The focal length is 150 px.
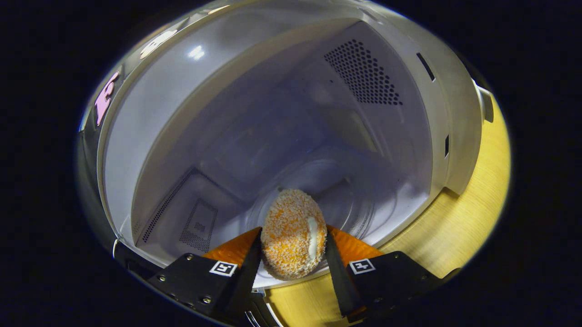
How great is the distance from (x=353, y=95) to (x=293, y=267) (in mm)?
178

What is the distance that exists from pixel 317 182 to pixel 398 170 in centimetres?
12.7

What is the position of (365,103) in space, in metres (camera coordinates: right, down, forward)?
(0.067, -0.066, 0.108)

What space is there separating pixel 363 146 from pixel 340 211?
10.9 cm

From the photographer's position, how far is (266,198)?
27.6 cm

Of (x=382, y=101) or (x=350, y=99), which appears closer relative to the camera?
(x=382, y=101)

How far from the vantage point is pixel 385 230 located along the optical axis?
115mm

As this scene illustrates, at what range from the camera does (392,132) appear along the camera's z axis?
10.5 cm

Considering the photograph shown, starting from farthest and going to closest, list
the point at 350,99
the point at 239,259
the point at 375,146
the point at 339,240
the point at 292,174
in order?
the point at 292,174, the point at 375,146, the point at 350,99, the point at 339,240, the point at 239,259

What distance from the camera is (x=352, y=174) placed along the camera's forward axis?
19.5 centimetres

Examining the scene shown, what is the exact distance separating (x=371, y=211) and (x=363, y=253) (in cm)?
7.9

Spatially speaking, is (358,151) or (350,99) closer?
(350,99)

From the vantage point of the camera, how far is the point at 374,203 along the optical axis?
14.7 centimetres

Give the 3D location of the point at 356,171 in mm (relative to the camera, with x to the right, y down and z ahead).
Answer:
(92, 7, 193)

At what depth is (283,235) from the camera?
0.100m

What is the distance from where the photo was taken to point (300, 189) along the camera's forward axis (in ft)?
0.794

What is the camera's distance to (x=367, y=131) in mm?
148

